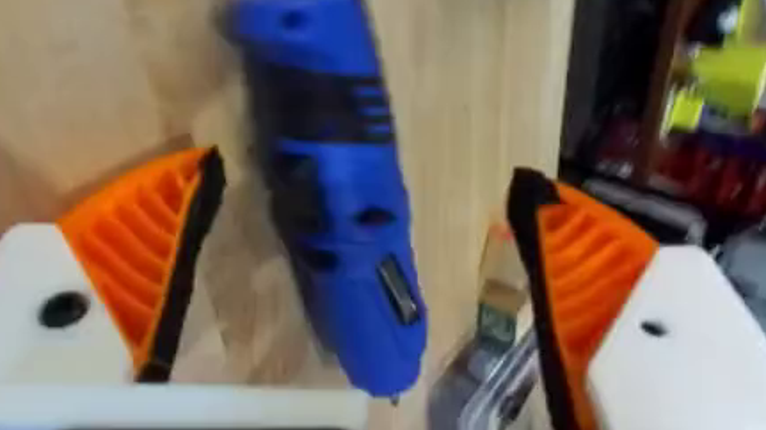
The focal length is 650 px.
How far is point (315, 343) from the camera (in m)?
0.297
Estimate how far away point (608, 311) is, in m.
0.157
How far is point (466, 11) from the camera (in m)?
0.319
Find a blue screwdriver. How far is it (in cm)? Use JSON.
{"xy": [319, 155], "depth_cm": 21.1}
